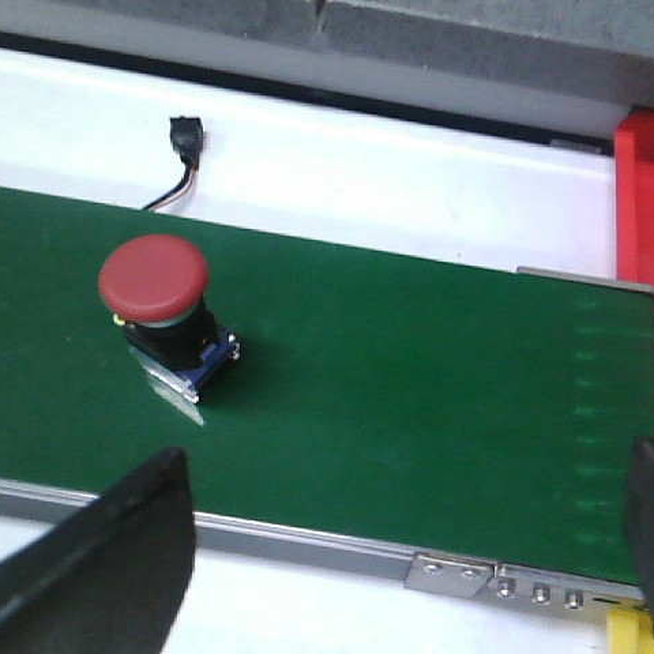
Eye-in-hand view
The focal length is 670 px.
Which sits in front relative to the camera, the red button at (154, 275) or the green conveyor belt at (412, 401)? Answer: the red button
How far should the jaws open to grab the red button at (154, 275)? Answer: 3.8 centimeters
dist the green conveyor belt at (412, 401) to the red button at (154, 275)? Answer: 12.8 centimeters
